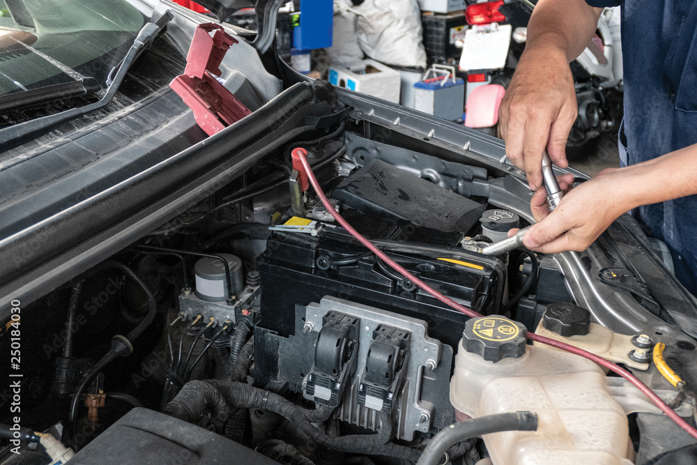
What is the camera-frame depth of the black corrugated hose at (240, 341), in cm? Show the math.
Edge pixels: (250, 321), (230, 362)
Actual size parallel to the image plane: about 10.6 cm
Size in the image = sqrt((250 - 230)^2 + (362 - 321)^2) = 46 px
Focal length: about 550 px
Distance = focal length * actual size / size in the image = 550 * 10.6 / 46 = 126.7 cm
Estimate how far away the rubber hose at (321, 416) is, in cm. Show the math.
Edge pixels: (306, 417), (334, 407)
Actual size parallel to the image plane: about 5.8 cm
Size in the image = sqrt((334 - 306)^2 + (417 - 407)^2) = 30 px
Distance = focal length * actual size / size in the image = 550 * 5.8 / 30 = 106.3 cm
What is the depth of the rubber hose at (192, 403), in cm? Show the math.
Edge pixels: (165, 407), (229, 416)
Actual size parallel to the image plane: about 12.4 cm
Size in the image = sqrt((229 - 165)^2 + (416 - 407)^2) = 65 px
Distance = focal length * actual size / size in the image = 550 * 12.4 / 65 = 104.9 cm
